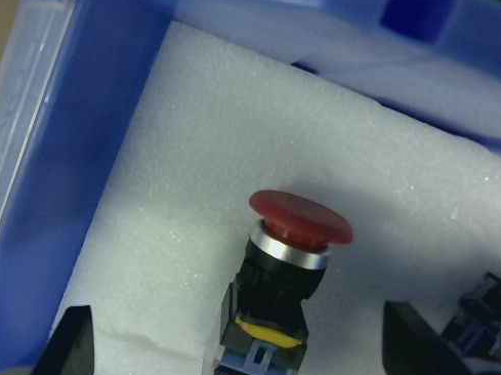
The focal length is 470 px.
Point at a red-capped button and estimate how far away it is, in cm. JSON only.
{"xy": [295, 220], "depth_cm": 15.8}
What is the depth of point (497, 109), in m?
0.111
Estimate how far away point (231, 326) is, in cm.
16.2
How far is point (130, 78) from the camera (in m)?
0.185
